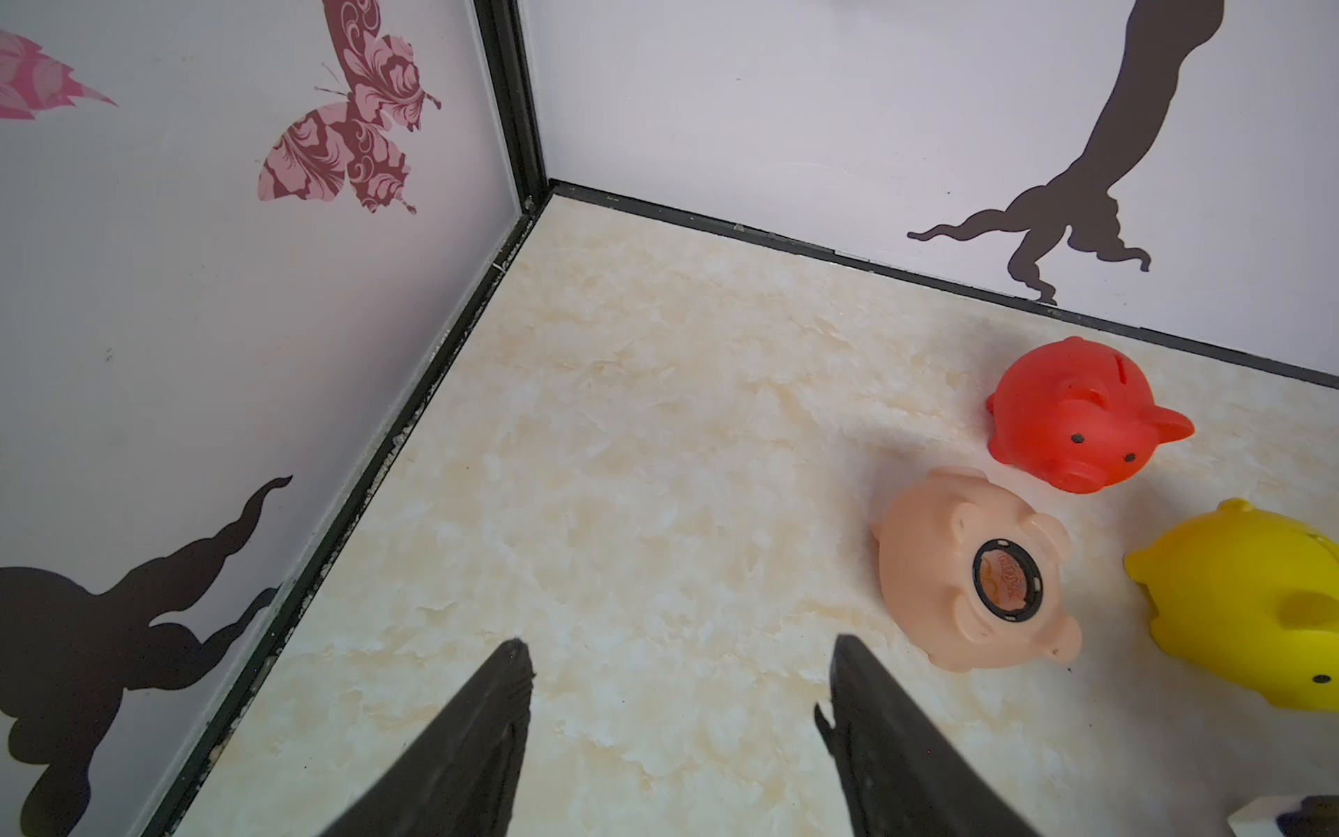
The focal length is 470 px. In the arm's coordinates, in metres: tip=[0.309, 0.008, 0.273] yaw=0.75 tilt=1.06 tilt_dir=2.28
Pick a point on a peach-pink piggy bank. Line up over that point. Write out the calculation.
Peach-pink piggy bank: pixel (973, 556)
Going straight down, the gripper lands at: (648, 713)
Gap right in the image ≈ 0.193 m
Gap up in the image ≈ 0.072 m
Image right, in the arm's axes = (cos(yaw), sin(yaw)) = (cos(0.75), sin(0.75)) = (0.732, 0.682)
Image up, in the arm's axes = (-sin(yaw), cos(yaw)) = (-0.682, 0.732)
Move = gap right × image right + gap up × image up = 0.193 × (0.732, 0.682) + 0.072 × (-0.682, 0.732) = (0.092, 0.184) m
New position = tip + move = (0.309, 0.008) + (0.092, 0.184) = (0.401, 0.192) m
Distance to move = √(0.092² + 0.184²) = 0.206 m
Lined up before the move (within 0.02 m)? 0.206 ≥ 0.02, so no
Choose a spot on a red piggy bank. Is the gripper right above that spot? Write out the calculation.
Red piggy bank: pixel (1081, 423)
Going straight down, the gripper lands at: (648, 713)
Gap right in the image ≈ 0.318 m
Gap up in the image ≈ 0.168 m
Image right, in the arm's axes = (cos(yaw), sin(yaw)) = (cos(0.75), sin(0.75)) = (0.732, 0.682)
Image up, in the arm's axes = (-sin(yaw), cos(yaw)) = (-0.682, 0.732)
Move = gap right × image right + gap up × image up = 0.318 × (0.732, 0.682) + 0.168 × (-0.682, 0.732) = (0.118, 0.340) m
New position = tip + move = (0.309, 0.008) + (0.118, 0.340) = (0.427, 0.348) m
Distance to move = √(0.118² + 0.340²) = 0.360 m
Lined up (within 0.02 m)? 0.360 ≥ 0.02, so no
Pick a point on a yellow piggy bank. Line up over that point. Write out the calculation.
Yellow piggy bank: pixel (1215, 570)
Going straight down, the gripper lands at: (648, 713)
Gap right in the image ≈ 0.387 m
Gap up in the image ≈ 0.074 m
Image right, in the arm's axes = (cos(yaw), sin(yaw)) = (cos(0.75), sin(0.75)) = (0.732, 0.682)
Image up, in the arm's axes = (-sin(yaw), cos(yaw)) = (-0.682, 0.732)
Move = gap right × image right + gap up × image up = 0.387 × (0.732, 0.682) + 0.074 × (-0.682, 0.732) = (0.233, 0.318) m
New position = tip + move = (0.309, 0.008) + (0.233, 0.318) = (0.542, 0.326) m
Distance to move = √(0.233² + 0.318²) = 0.394 m
Lined up before the move (within 0.02 m)? 0.394 ≥ 0.02, so no
